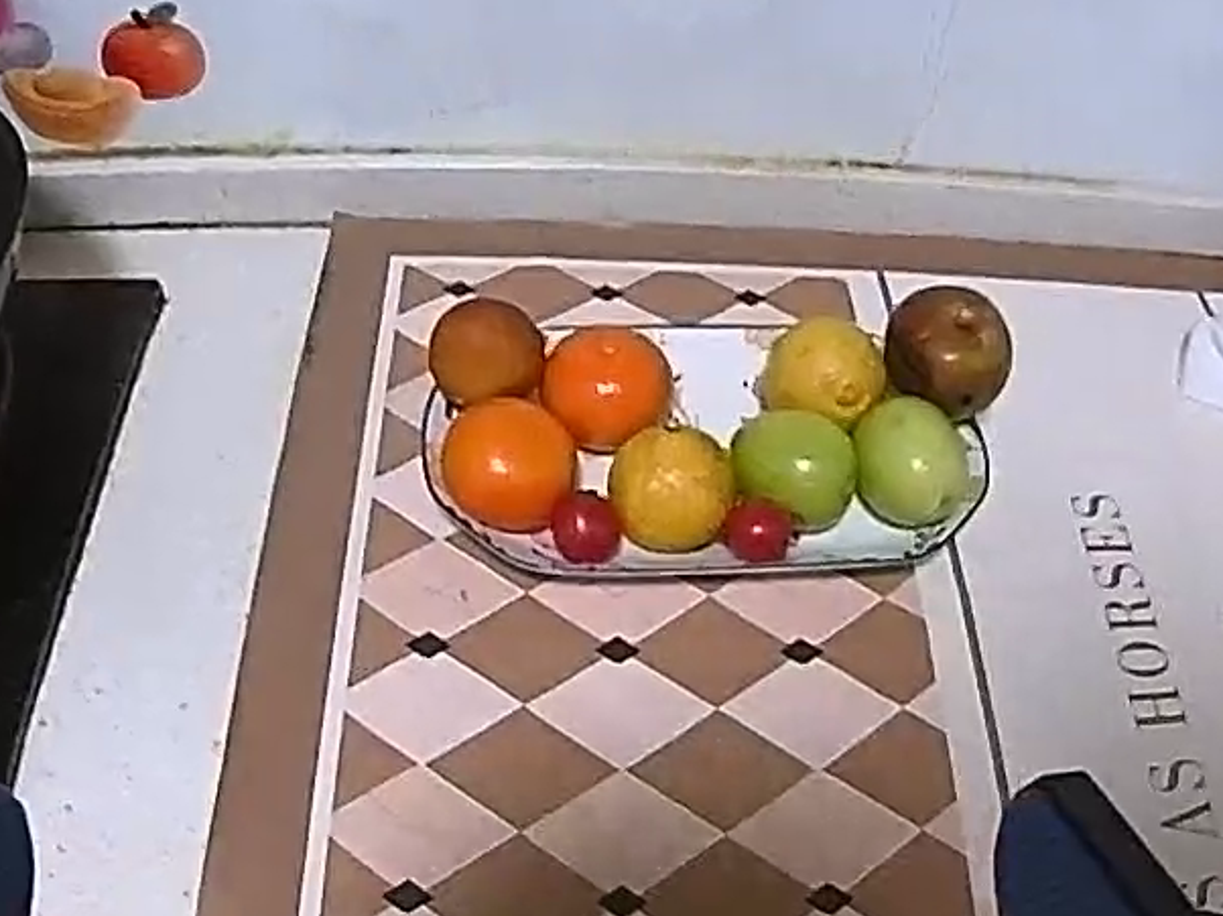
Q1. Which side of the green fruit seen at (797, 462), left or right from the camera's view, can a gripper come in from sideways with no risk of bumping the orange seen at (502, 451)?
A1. right

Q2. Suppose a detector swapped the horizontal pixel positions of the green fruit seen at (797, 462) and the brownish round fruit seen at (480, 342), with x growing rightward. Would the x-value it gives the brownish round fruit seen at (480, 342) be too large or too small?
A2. too large

